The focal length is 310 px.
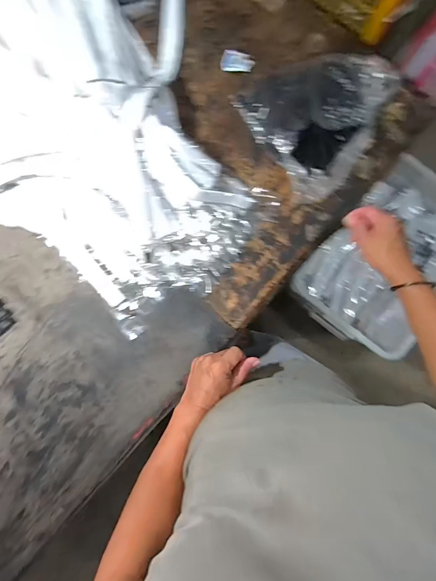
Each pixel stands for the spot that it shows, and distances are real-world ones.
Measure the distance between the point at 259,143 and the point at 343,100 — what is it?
0.541 feet

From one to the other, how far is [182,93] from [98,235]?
1.075ft

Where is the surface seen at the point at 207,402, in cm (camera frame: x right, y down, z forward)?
(-1.6, 16.8, 46.3)

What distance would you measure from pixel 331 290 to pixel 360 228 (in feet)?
2.355

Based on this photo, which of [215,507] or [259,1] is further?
[259,1]

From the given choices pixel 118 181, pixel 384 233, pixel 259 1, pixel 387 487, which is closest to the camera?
pixel 387 487

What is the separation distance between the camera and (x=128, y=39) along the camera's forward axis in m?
0.594

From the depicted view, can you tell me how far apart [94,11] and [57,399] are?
2.333ft

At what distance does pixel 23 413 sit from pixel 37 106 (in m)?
0.538

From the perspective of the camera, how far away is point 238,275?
22.98 inches

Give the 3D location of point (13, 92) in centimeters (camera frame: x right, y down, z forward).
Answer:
(-35.0, -33.9, 53.1)

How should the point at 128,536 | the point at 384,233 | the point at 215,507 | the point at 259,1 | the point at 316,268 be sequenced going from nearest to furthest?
the point at 215,507
the point at 128,536
the point at 384,233
the point at 259,1
the point at 316,268

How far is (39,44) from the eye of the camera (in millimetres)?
549

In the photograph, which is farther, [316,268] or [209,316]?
[316,268]

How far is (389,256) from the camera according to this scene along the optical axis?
0.461 m

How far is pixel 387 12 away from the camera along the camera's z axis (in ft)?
2.068

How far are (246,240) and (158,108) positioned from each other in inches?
11.44

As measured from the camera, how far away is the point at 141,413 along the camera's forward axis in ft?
1.845

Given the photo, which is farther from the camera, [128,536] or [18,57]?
[18,57]

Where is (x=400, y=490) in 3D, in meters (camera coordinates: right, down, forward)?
(0.108, 0.118, 0.183)

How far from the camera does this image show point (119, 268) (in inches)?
22.56

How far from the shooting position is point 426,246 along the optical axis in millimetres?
1143

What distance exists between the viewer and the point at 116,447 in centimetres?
55.5
